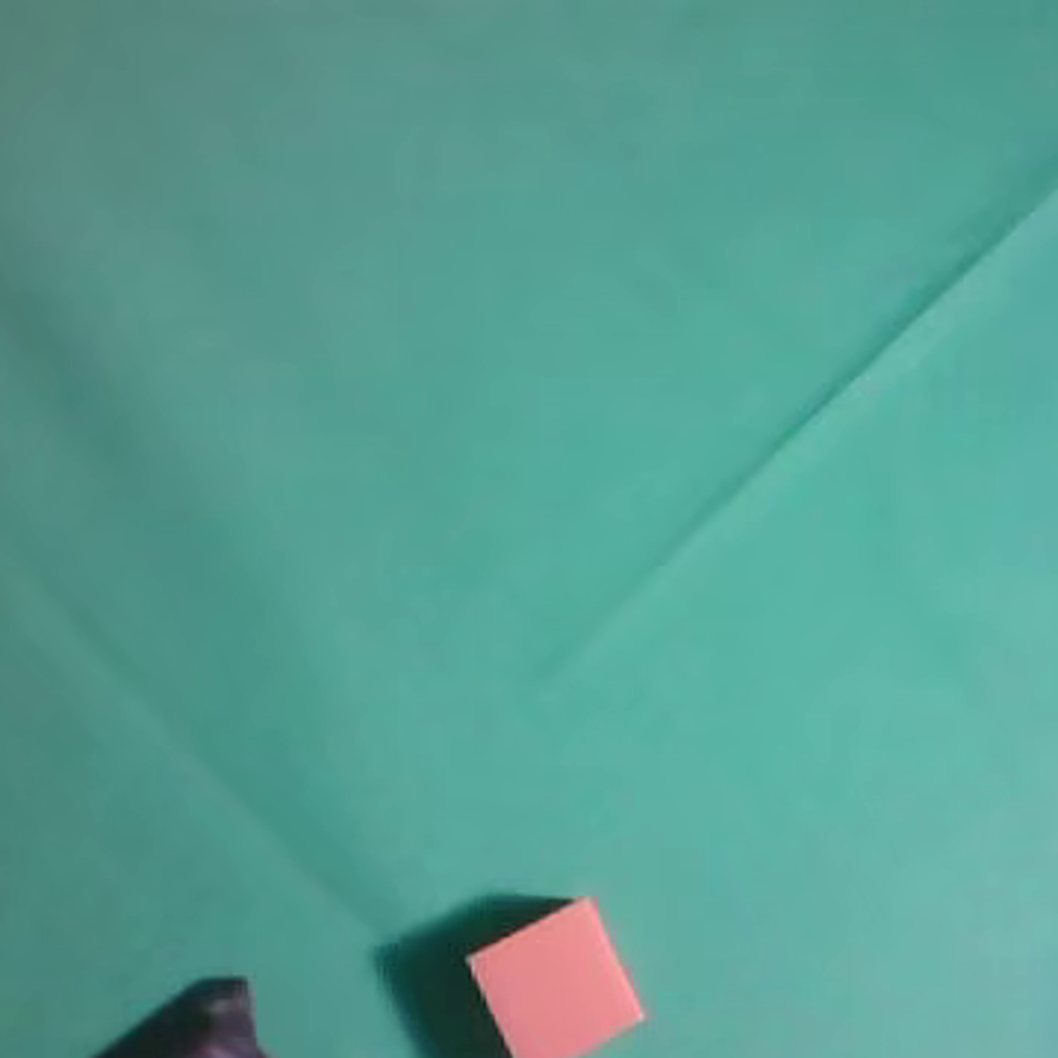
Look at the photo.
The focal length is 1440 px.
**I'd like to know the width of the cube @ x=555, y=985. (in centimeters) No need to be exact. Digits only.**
3

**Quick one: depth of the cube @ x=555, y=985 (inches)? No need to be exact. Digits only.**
12

